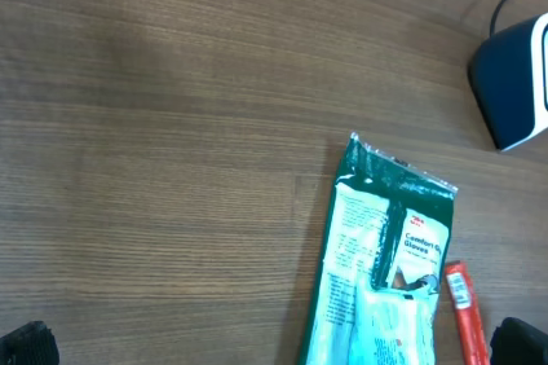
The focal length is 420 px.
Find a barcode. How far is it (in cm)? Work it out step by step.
Position in the image: (459, 290)
Opposite edges: (453, 273), (465, 307)
Apparent size = √((465 - 453)² + (307 - 273)²) = 36 px
Physical size ≈ 3.4 cm
Depth = focal length · physical size / apparent size = 420 · 3.4 / 36 = 39.7 cm
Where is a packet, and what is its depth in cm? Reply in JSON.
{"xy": [367, 355], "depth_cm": 31.6}
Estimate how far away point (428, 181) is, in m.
0.40
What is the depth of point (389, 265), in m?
0.36
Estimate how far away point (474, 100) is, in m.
0.46
